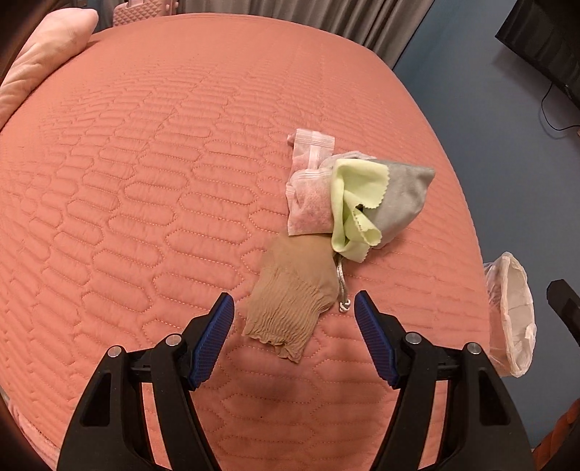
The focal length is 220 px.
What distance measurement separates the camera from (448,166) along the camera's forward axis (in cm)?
34.1

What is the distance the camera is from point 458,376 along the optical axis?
5.1 centimetres

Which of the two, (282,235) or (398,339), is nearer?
(398,339)

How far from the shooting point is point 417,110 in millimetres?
447

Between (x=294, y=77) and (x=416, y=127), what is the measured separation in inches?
10.64

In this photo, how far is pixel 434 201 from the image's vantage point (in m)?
0.261

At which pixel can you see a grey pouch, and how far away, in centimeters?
(402,203), 14.8 centimeters

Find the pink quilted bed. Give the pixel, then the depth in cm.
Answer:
[145,181], 16.3 cm

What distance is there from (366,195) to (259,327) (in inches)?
4.40

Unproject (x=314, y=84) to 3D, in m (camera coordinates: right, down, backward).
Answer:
(0.039, -0.268, -0.329)

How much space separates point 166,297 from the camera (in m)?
0.129

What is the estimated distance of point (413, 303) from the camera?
7.04 inches

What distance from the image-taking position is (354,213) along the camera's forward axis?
0.139 meters

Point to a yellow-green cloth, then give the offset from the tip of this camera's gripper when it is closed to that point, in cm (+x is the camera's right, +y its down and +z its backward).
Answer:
(353, 213), offset (3.9, -4.9, -0.9)

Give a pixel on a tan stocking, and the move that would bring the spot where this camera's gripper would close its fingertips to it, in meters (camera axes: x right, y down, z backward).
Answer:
(290, 300), offset (-0.001, 0.009, -0.013)

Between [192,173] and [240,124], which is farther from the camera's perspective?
[240,124]

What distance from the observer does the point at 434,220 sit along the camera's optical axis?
9.54 inches

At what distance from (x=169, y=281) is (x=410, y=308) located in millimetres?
200

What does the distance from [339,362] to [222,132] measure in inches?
9.47

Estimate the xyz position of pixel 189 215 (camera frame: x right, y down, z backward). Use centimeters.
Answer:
(-8.1, -1.5, -16.1)

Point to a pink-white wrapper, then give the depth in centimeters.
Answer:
(308, 195), 15.8 centimeters

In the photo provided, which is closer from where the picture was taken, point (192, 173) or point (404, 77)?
point (192, 173)
